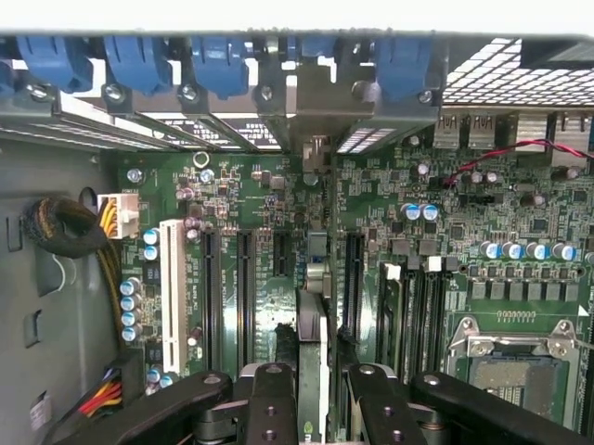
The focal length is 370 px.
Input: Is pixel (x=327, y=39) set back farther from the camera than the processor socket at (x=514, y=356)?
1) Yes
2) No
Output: 2) No
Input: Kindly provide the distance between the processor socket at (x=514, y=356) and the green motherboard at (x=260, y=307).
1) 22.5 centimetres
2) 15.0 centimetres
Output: 2) 15.0 centimetres
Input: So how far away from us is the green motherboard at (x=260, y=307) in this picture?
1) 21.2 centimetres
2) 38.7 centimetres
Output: 1) 21.2 centimetres
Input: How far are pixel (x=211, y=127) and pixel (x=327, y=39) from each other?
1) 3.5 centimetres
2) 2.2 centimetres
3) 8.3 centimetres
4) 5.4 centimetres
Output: 4) 5.4 centimetres
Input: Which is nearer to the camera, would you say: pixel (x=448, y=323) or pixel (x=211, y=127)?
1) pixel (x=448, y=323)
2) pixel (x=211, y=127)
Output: 2) pixel (x=211, y=127)
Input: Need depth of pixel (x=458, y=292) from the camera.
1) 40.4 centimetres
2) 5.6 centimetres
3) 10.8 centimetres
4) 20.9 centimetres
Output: 4) 20.9 centimetres
